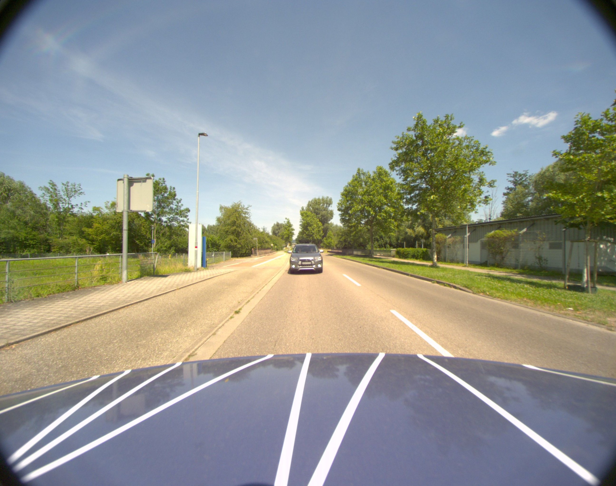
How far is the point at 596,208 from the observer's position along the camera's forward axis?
818 centimetres

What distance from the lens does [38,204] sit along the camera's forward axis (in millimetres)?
36387

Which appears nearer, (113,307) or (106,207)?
(113,307)

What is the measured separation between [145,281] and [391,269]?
13.2 metres

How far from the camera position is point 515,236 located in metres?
17.8

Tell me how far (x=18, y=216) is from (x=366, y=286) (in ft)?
197

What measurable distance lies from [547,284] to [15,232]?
216 feet

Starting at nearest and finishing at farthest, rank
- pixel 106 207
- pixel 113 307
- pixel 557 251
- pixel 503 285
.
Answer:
pixel 113 307
pixel 503 285
pixel 557 251
pixel 106 207

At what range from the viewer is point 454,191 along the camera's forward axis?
17.4 m

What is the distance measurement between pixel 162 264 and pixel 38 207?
45906 mm

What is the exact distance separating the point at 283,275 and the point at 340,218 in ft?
70.1

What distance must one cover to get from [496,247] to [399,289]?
16.7 m

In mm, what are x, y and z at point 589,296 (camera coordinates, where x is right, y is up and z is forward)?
(10576, -1942, 8164)

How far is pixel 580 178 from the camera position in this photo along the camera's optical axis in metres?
7.72

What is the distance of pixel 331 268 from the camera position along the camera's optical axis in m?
15.4

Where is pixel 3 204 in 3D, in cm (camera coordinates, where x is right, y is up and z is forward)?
(-5920, 784, 4195)

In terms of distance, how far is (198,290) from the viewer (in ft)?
25.8

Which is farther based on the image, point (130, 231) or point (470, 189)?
point (130, 231)

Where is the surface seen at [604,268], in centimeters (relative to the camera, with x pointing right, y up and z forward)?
(2012, -154, 1471)

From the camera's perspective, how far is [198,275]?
442 inches

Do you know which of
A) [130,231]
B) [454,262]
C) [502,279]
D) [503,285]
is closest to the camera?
[503,285]

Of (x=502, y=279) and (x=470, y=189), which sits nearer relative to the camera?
(x=502, y=279)

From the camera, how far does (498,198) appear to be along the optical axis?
44356 mm
